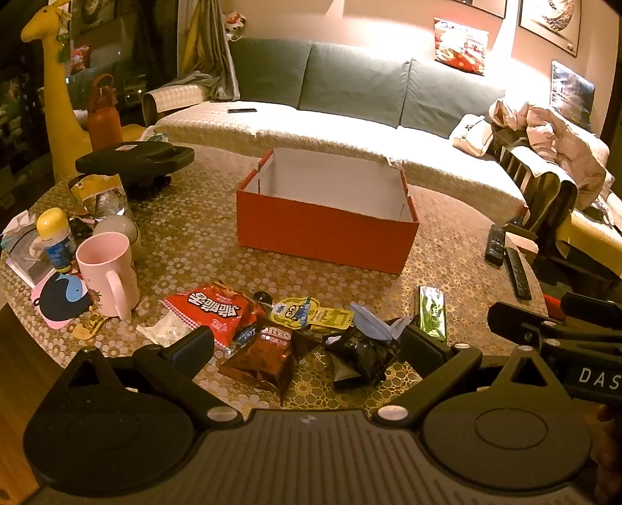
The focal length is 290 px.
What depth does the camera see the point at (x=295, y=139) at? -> 119.1cm
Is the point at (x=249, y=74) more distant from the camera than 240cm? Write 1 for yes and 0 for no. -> 0
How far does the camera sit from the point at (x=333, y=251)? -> 44.9cm
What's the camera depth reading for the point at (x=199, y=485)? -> 3.7cm
